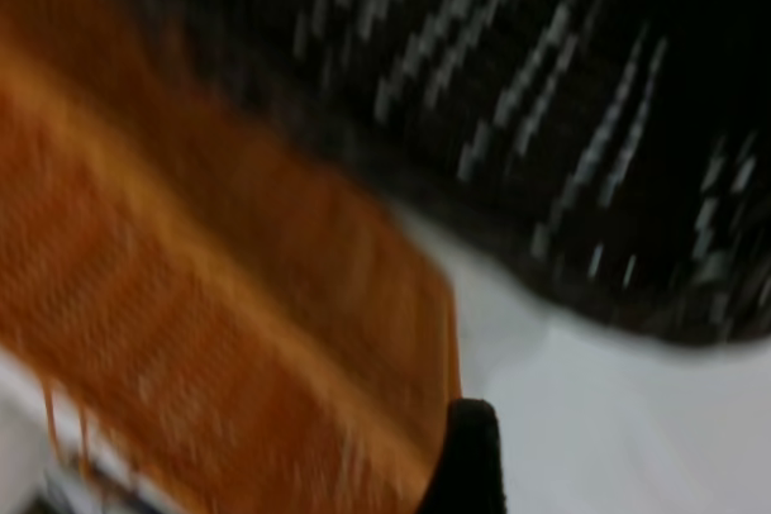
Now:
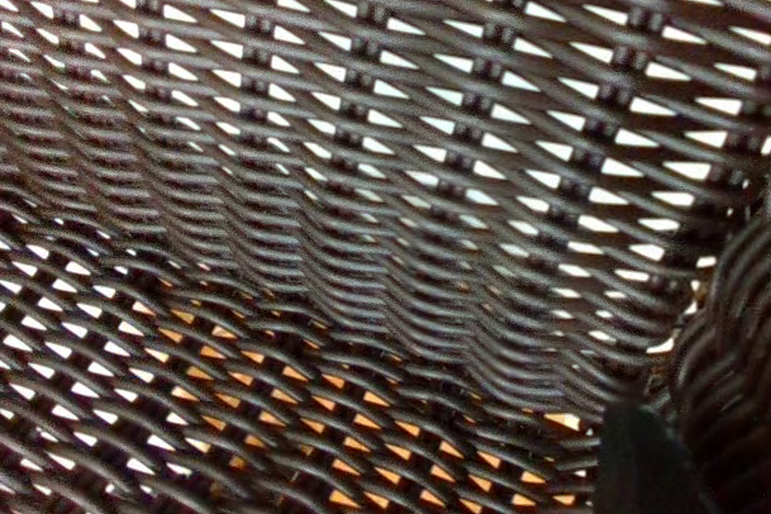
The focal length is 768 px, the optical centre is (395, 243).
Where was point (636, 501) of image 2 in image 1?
on the gripper
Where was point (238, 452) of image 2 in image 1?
out of view
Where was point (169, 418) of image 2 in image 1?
out of view
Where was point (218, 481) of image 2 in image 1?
out of view
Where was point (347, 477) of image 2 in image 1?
out of view
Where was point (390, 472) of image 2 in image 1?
out of view
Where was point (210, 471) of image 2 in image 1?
out of view
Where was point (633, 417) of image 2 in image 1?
on the gripper
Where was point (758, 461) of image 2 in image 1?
on the gripper
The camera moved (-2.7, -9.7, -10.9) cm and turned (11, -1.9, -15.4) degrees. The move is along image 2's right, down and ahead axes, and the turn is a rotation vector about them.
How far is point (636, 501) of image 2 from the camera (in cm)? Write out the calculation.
Match in image 1: it moves with the camera, so can't triangulate
Depth by eye ≈ 9.3 cm
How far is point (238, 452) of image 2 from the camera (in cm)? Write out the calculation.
Match in image 1: out of view, so can't triangulate
Depth by eye ≈ 20.2 cm
